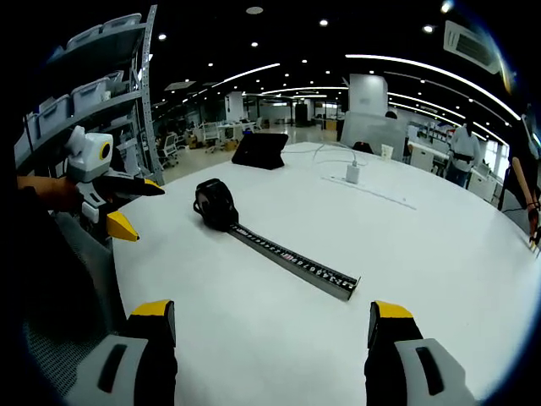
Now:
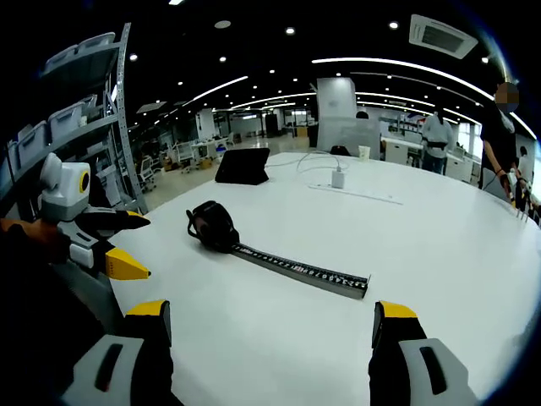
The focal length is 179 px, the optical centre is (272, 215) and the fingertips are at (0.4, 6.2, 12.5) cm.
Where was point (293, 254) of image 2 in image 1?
[288, 242]
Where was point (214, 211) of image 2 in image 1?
[216, 189]
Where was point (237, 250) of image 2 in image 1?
[234, 230]
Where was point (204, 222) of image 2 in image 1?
[205, 198]
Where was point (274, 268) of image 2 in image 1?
[265, 253]
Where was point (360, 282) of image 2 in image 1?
[349, 282]
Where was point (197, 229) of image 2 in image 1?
[199, 205]
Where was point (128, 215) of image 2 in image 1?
[145, 183]
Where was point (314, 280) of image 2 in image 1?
[301, 271]
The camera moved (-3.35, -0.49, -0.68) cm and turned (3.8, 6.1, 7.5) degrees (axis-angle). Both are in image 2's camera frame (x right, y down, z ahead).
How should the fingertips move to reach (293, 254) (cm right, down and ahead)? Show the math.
Same point in image 1: (288, 242)
Lens distortion: small
Corrected for the turn = (288, 242) rotated by (-3.8, -6.1, -7.5) degrees = (273, 253)
Shift in x = 273 - 293 = -20 px
Pixels from centre = 273 - 272 = 1 px
Depth = (focal length * move right - pixels from centre * move ahead) / shift = (179 * (-3.35) - 1 * (-0.68)) / (-20) = (-599.65 - (-0.68)) / (-20) = -598.97 / (-20) = 29.9 cm
Right of the camera = (x - centre x) * depth / focal length = (293 - 272) * 29.9 / 179 = 3.5 cm
Down from the camera = (y - centre y) * depth / focal length = (254 - 215) * 29.9 / 179 = 6.5 cm
Offset = (right, down, depth) - fingertips = (3.5, 6.5, 29.9) - (0.4, 6.2, 12.5) = (3.1, 0.3, 17.4) cm
Between the fingers? no
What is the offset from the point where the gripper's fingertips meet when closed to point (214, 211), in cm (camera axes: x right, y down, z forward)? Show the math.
Same point in image 1: (216, 189)
Lens distortion: small
Corrected for the turn = (216, 189) rotated by (-3.8, -6.1, -7.5) degrees = (192, 209)
Shift in x = 192 - 214 = -22 px
Pixels from centre = 192 - 272 = -80 px
Depth = (focal length * move right - pixels from centre * move ahead) / shift = (179 * (-3.35) - (-80) * (-0.68)) / (-22) = (-599.65 - 54.4) / (-22) = -654.05 / (-22) = 29.7 cm
Right of the camera ~ -10.0 cm
Down from the camera ~ -0.6 cm
Offset = (right, down, depth) - fingertips = (-10.0, -0.6, 29.7) - (0.4, 6.2, 12.5) = (-10.4, -6.8, 17.2) cm
Between the fingers? no
